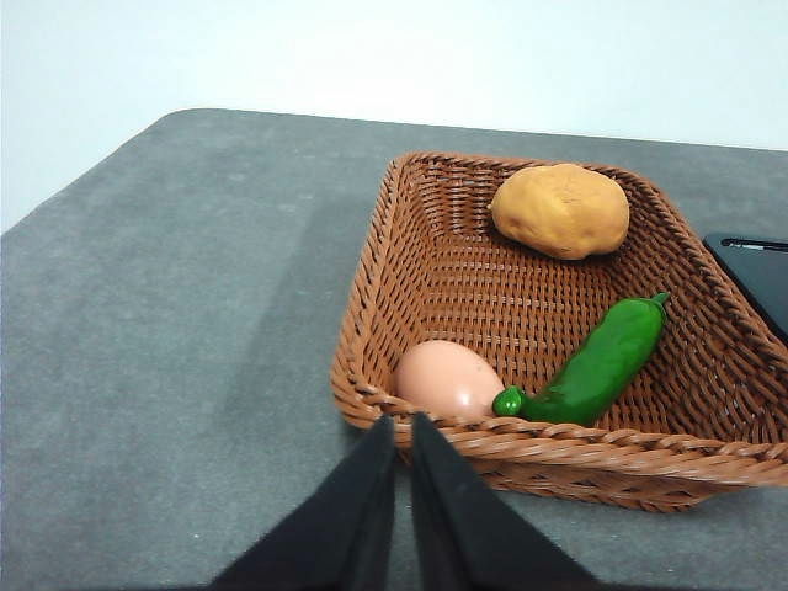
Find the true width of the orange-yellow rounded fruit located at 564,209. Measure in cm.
6.3 cm

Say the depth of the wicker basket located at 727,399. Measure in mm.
256 mm

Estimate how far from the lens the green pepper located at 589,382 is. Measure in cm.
26.3 cm

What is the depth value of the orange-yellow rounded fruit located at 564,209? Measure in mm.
367 mm

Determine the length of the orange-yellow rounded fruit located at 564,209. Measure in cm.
9.0 cm

